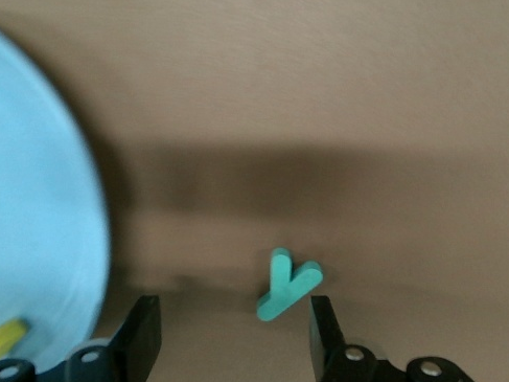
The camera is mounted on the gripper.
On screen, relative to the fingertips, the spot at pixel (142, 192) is higher.
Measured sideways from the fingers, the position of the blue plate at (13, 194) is 9.8 cm to the left.
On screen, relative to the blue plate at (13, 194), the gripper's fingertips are lower.
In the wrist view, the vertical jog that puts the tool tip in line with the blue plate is 4.7 cm up.
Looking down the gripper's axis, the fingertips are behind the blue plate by 1.6 cm.
